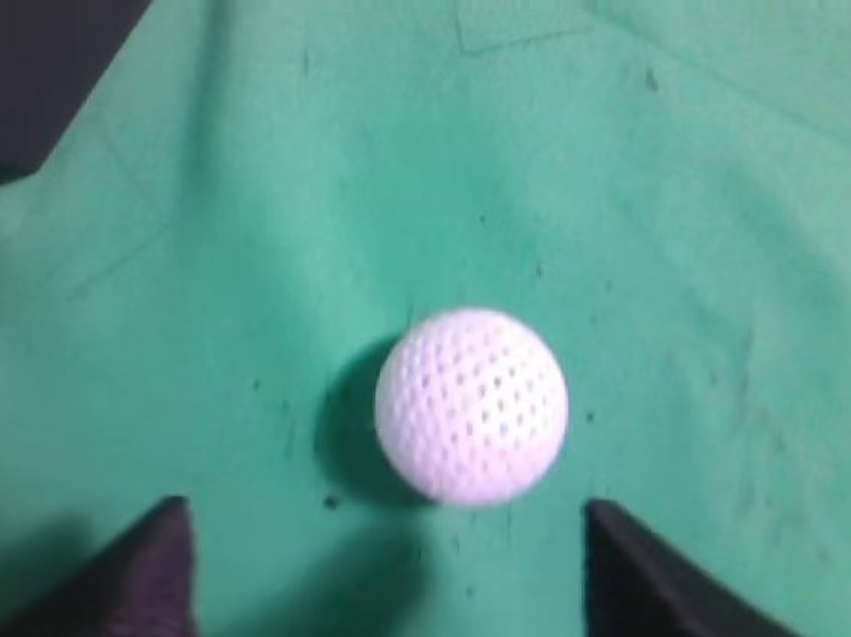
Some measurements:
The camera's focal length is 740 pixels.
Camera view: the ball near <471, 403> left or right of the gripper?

right

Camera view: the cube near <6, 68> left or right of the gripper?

left

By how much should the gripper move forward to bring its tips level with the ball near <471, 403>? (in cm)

2.5 centimetres

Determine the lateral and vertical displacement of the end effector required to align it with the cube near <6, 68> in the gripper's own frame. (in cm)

left by 7.0 centimetres / up by 6.0 centimetres

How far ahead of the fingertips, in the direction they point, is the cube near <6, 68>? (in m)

0.054 metres

